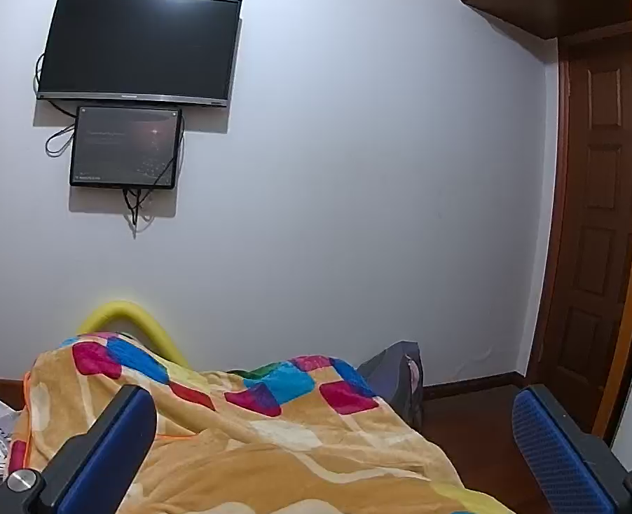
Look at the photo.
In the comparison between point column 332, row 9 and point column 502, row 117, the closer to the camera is point column 332, row 9.
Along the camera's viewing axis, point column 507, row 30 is 1.94 m out.
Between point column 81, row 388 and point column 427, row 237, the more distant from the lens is point column 427, row 237.
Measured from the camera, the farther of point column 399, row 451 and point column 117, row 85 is point column 117, row 85.
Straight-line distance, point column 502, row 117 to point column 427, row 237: 0.77 m.
